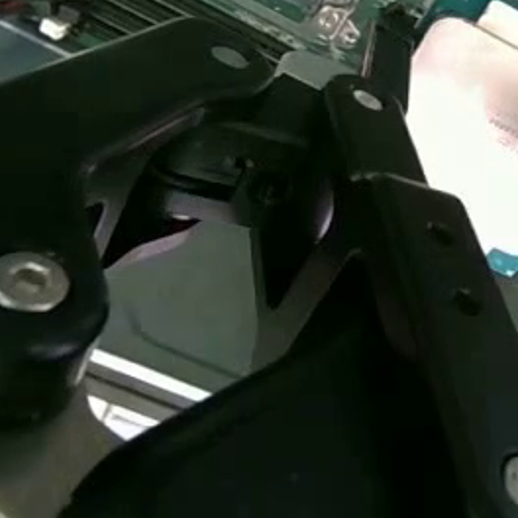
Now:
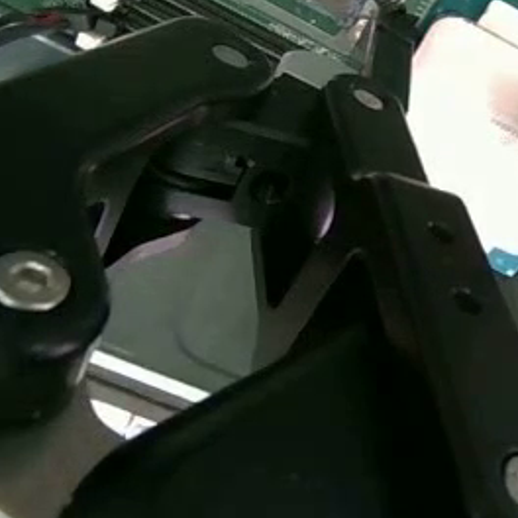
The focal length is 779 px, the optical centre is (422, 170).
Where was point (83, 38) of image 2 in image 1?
[47, 24]
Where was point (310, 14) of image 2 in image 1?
[275, 2]
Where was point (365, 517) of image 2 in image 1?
on the gripper
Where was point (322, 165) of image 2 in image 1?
on the gripper
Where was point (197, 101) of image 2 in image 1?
on the gripper
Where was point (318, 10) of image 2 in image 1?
out of view
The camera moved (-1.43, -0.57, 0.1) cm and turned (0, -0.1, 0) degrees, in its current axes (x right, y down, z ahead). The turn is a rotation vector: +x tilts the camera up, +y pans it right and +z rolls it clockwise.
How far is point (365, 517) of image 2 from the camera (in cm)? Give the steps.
Same point in image 1: it moves with the camera, so can't triangulate
Estimated depth ≈ 6.4 cm
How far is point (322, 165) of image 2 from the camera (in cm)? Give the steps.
Same point in image 1: it moves with the camera, so can't triangulate
Estimated depth ≈ 10.8 cm
